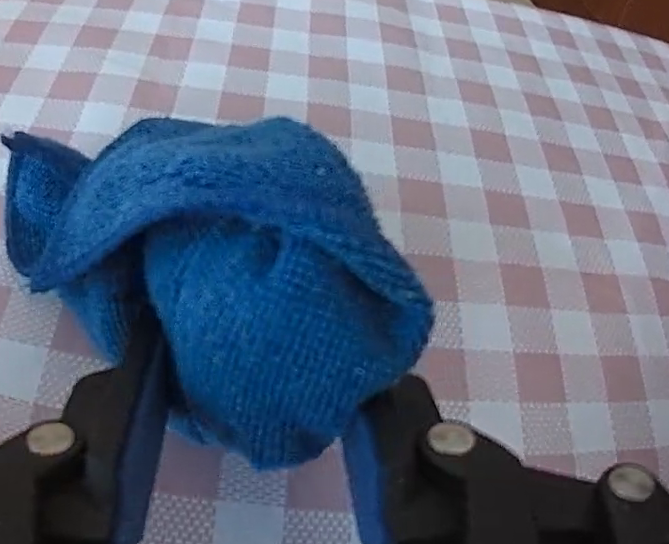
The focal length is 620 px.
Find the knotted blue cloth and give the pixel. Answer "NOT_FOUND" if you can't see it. column 235, row 276
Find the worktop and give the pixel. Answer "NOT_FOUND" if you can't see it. column 516, row 127
